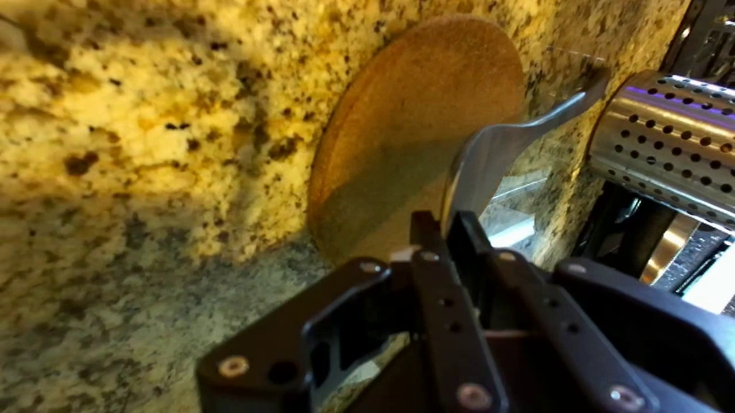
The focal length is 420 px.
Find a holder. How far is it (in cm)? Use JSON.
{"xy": [666, 138], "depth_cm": 37.7}
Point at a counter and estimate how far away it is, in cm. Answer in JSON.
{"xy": [172, 143], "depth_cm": 16.0}
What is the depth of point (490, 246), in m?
0.139
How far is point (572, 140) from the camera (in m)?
0.400
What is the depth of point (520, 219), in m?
0.402
